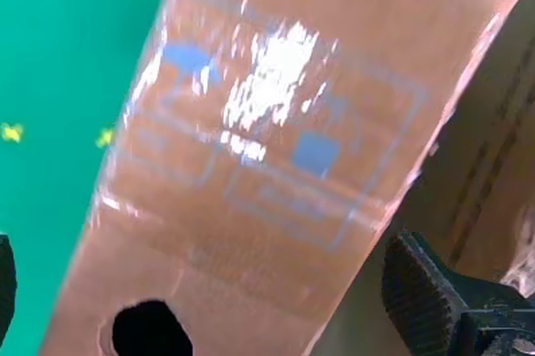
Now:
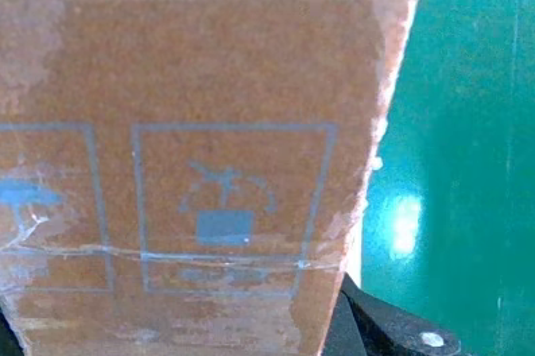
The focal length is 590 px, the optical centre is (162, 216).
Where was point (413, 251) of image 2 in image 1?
out of view
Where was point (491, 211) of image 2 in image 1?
out of view
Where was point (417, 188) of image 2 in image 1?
out of view
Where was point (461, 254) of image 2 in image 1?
out of view
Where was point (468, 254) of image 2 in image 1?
out of view
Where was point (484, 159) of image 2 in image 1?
out of view
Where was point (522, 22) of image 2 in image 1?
out of view
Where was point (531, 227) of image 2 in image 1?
out of view
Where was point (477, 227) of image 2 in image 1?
out of view
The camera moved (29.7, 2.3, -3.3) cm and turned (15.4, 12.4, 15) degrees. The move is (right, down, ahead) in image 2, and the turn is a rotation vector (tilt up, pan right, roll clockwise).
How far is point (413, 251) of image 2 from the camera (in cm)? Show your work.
In image 1: out of view, so can't triangulate
Depth by eye ≈ 44.1 cm
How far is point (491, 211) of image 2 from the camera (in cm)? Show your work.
In image 1: out of view, so can't triangulate
Depth by eye ≈ 44.0 cm
